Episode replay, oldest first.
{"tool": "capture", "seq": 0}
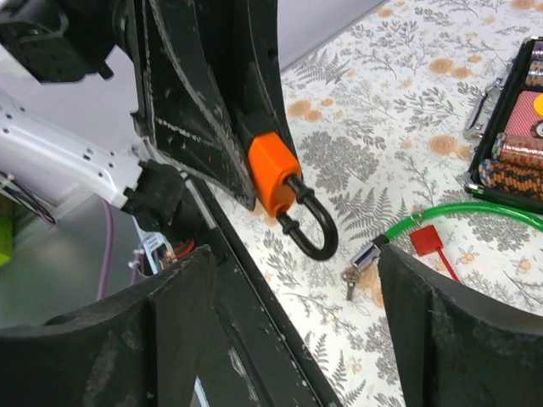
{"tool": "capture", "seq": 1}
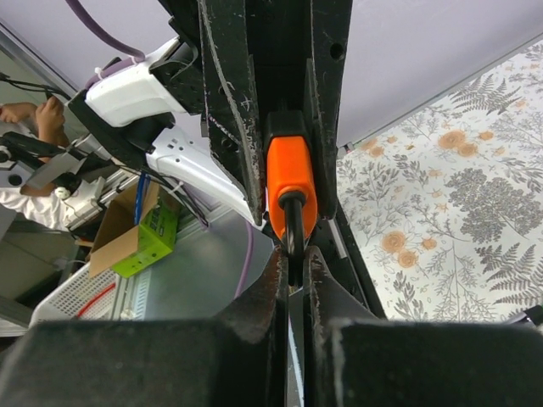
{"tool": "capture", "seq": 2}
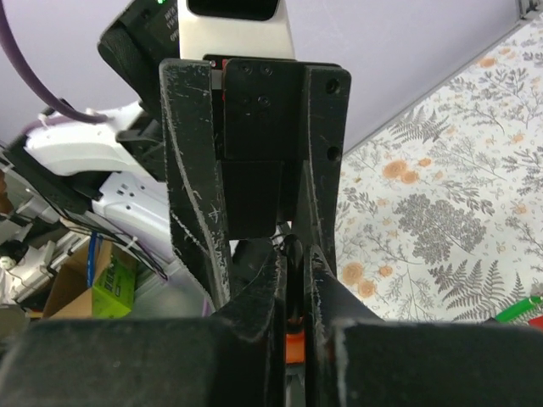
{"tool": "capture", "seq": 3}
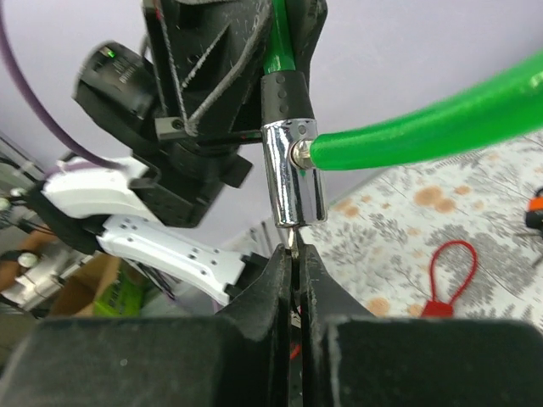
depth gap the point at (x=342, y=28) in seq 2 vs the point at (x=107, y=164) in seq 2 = 0.329 m
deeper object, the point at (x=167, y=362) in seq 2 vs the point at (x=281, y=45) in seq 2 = The point at (x=281, y=45) in seq 2
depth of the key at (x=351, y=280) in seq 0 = 0.478 m
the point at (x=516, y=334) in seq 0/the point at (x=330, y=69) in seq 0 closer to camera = The point at (x=516, y=334) in seq 0
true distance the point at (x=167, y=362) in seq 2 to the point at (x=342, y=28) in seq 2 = 0.789 m
